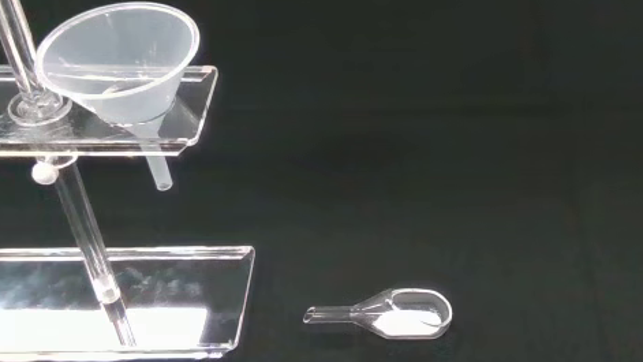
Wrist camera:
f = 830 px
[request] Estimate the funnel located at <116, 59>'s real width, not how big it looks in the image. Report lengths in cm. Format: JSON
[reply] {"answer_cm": 7.9}
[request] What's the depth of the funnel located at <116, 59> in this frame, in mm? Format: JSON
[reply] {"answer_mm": 499}
